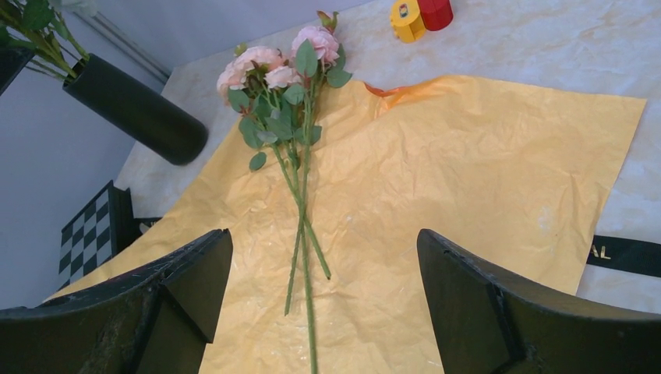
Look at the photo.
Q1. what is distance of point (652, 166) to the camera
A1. 27.5 centimeters.

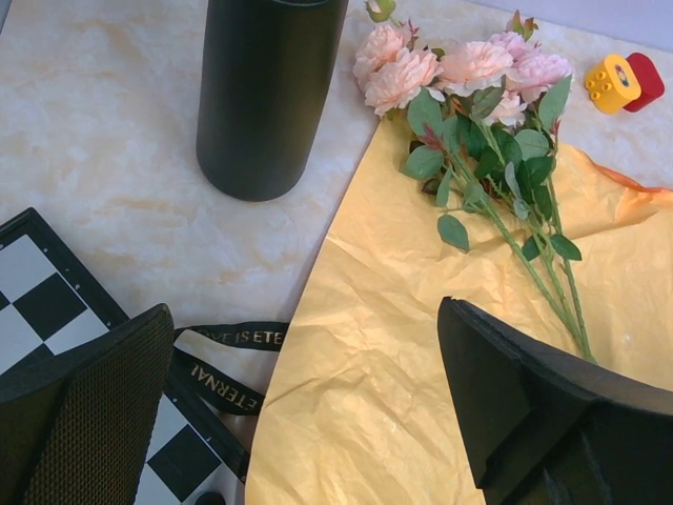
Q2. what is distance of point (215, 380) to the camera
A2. 34.9 centimeters.

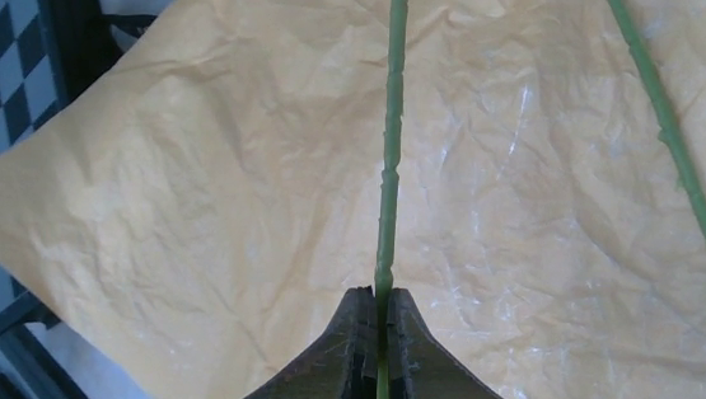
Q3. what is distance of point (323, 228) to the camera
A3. 27.6 centimeters.

